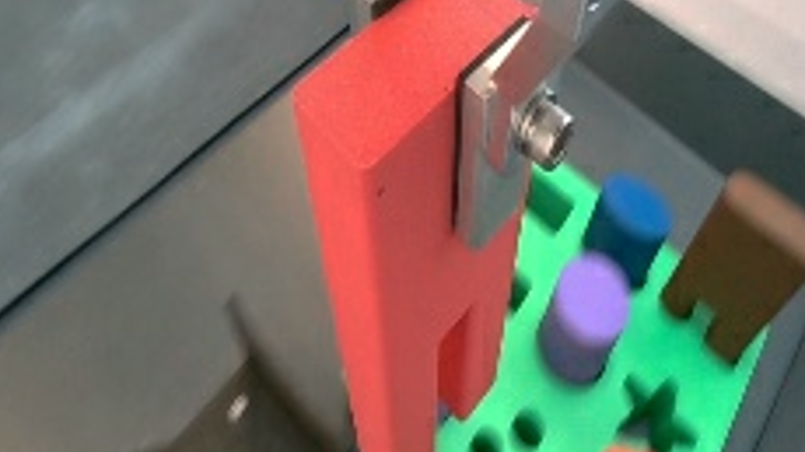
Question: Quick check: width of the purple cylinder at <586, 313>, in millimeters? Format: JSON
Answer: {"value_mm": 43}

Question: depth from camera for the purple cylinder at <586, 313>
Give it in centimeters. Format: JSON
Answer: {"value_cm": 35.6}

